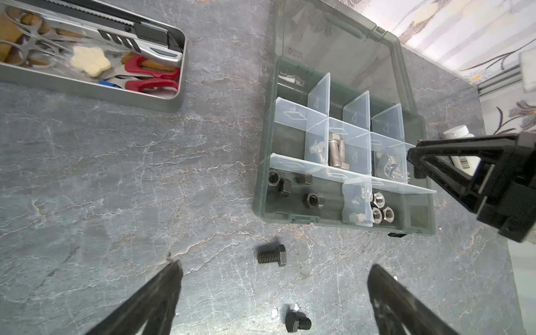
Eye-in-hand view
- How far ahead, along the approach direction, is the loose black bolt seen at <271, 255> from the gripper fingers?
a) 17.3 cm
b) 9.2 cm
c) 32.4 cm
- b
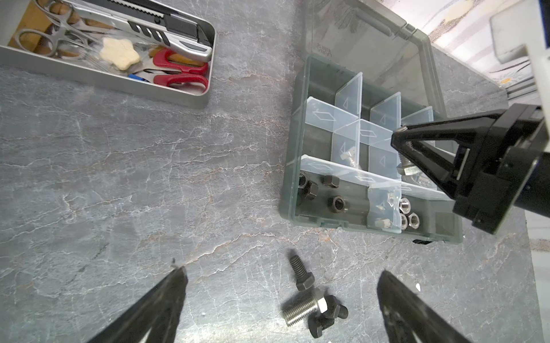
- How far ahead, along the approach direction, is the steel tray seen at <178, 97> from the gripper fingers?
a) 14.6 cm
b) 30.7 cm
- a
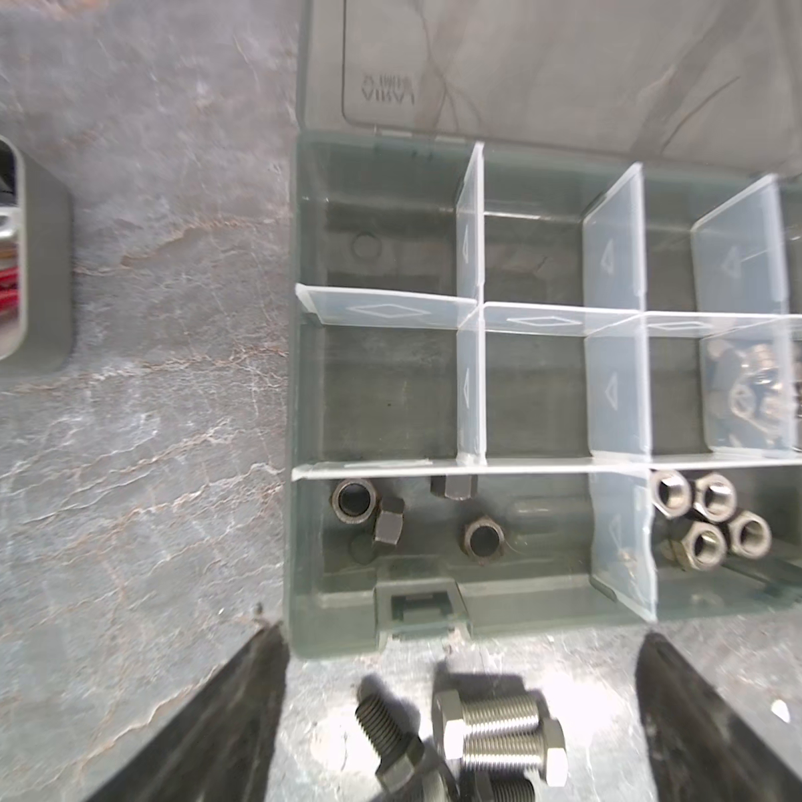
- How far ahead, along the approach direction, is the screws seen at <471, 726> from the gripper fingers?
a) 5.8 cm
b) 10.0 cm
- a
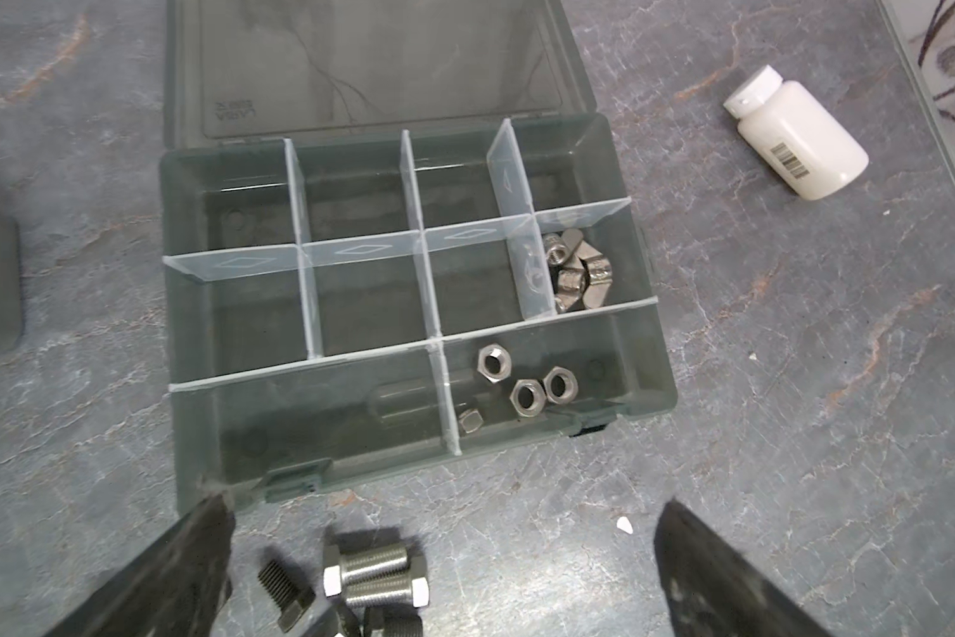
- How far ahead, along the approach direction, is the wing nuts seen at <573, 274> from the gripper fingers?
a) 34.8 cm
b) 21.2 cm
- b
